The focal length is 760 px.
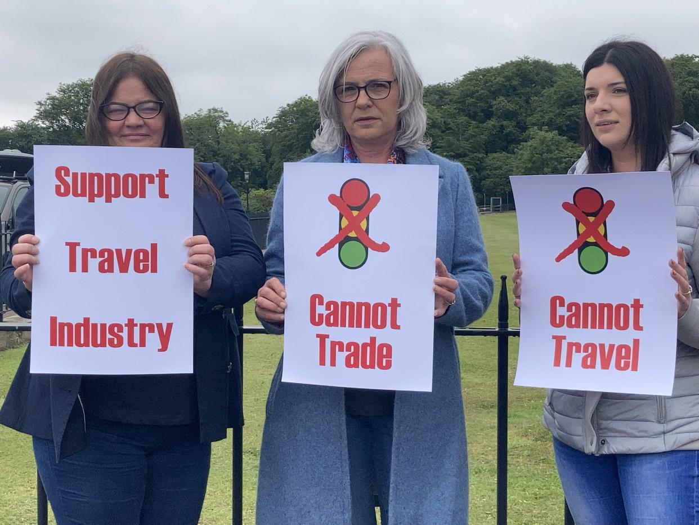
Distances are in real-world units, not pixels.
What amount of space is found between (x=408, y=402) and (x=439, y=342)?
20 cm

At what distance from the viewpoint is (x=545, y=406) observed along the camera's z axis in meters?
2.36

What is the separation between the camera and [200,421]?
2180 millimetres

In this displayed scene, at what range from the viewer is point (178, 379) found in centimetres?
222

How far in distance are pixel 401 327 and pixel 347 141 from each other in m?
0.63

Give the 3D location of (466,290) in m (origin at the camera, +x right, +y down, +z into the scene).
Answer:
(0.33, 0.08, 2.16)

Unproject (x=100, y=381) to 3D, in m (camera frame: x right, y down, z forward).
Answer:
(-0.72, 0.34, 2.20)

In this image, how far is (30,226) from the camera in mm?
2199

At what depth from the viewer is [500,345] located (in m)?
2.70

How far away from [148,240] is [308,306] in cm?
50

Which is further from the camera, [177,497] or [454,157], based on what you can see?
[454,157]

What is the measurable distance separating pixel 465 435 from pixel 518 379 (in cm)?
24

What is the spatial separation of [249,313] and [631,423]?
420 inches

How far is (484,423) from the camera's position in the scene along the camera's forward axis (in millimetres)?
6434

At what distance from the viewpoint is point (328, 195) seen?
7.01ft

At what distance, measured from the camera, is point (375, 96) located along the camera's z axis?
87.9 inches

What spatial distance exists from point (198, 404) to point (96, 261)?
0.50m

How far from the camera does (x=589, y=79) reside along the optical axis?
2.19 metres

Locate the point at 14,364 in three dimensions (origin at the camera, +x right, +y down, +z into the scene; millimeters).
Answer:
(-3827, 1167, 8641)

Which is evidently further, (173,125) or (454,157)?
(454,157)

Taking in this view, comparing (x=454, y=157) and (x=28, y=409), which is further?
(x=454, y=157)
